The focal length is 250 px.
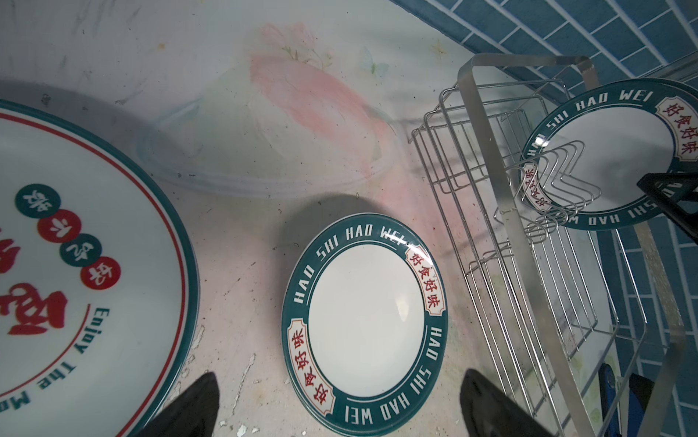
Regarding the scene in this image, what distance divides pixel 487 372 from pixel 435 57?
0.43 meters

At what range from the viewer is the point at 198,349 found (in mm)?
180

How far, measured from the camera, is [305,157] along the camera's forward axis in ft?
0.85

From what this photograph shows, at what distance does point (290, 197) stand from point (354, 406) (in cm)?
18.4

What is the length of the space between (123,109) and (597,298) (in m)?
0.78

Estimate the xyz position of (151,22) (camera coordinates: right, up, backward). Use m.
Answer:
(-0.169, 0.156, -0.217)

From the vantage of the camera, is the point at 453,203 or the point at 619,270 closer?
the point at 453,203

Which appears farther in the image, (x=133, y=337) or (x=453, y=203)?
(x=453, y=203)

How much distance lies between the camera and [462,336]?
1.028 feet

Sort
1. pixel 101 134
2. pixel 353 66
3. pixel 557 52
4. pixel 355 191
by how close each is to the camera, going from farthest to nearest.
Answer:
1. pixel 557 52
2. pixel 353 66
3. pixel 355 191
4. pixel 101 134

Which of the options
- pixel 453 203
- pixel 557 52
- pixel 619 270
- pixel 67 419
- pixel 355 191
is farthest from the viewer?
pixel 619 270

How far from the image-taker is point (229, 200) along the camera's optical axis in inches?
8.44

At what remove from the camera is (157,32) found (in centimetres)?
21.8

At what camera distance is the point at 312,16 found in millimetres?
304

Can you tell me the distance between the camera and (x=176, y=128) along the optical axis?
0.680 feet

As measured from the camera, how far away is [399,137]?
1.082 feet

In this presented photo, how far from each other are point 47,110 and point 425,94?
38.9 centimetres

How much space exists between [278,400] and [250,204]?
0.16 meters

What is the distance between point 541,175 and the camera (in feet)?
1.26

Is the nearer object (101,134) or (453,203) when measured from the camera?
(101,134)

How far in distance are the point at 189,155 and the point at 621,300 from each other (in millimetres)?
844

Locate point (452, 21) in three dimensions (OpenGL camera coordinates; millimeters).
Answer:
(170, 302, -445)

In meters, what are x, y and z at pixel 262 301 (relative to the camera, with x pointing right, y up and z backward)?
(-0.076, -0.068, -0.209)
